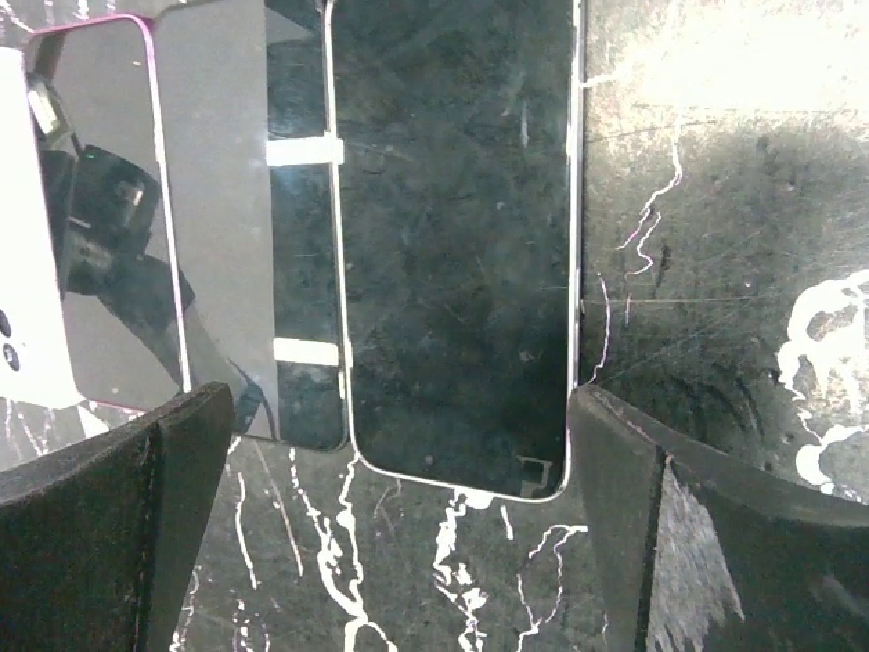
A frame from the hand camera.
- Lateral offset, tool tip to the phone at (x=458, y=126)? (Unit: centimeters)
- Right: 1.7 cm
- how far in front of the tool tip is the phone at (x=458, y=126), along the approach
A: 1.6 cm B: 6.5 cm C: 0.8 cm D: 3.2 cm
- B
